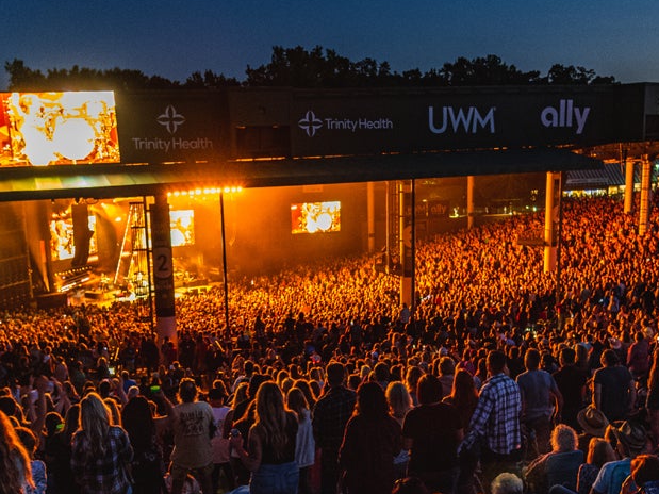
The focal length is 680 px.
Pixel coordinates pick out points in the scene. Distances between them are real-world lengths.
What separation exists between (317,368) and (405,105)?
11.3 m

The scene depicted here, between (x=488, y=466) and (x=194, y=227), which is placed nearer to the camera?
(x=488, y=466)

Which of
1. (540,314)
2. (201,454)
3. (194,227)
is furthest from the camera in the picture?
(194,227)

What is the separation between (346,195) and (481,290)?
63.9ft

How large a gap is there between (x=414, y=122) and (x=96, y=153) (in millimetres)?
8426

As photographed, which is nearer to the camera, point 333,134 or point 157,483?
point 157,483

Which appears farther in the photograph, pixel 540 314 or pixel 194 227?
pixel 194 227

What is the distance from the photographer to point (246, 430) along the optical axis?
20.9 ft

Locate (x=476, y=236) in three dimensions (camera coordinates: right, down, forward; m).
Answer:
(6.88, -0.47, 31.54)

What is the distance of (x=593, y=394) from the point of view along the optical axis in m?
7.43

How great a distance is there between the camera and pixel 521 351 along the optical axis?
1105cm

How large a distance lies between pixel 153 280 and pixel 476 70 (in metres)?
66.6

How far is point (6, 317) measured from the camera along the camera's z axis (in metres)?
24.3

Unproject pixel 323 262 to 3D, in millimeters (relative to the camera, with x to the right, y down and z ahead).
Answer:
(-305, 845, 37253)

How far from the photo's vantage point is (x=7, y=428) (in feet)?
13.3

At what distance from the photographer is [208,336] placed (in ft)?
56.1

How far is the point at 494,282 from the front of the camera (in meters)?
21.0

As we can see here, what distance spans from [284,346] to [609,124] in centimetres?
1346

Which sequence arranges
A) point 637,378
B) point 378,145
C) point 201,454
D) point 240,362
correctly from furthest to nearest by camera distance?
point 378,145
point 240,362
point 637,378
point 201,454

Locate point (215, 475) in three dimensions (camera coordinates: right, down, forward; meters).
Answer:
(-1.25, 2.53, 7.62)

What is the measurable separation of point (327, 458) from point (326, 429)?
307 millimetres

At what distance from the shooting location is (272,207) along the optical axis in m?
37.2

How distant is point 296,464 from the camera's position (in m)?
5.65
